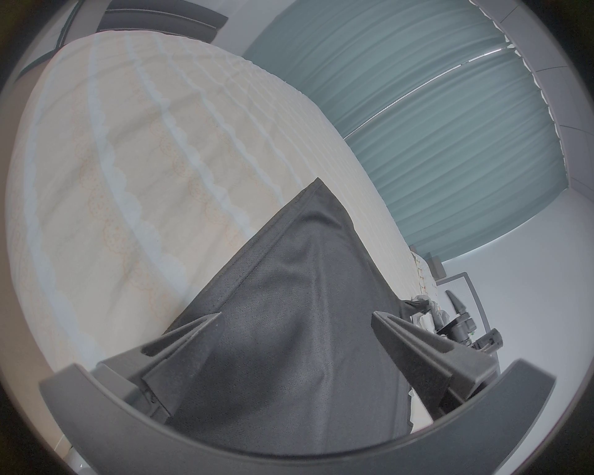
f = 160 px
Which lies at a shorter distance from the camera: the point at (397, 243) or the point at (244, 178)? Reply in plain English.
From the camera's viewpoint, the closer of the point at (397, 243) and the point at (244, 178) is the point at (244, 178).
Which lies at a shorter distance from the camera: the point at (292, 121) or the point at (280, 229)? Reply in plain English.
From the camera's viewpoint, the closer of the point at (292, 121) and the point at (280, 229) is the point at (280, 229).
Which lies at a shorter distance from the camera: the point at (392, 181) or the point at (312, 306)? Reply in plain English.
From the camera's viewpoint, the closer of the point at (392, 181) and the point at (312, 306) is the point at (312, 306).
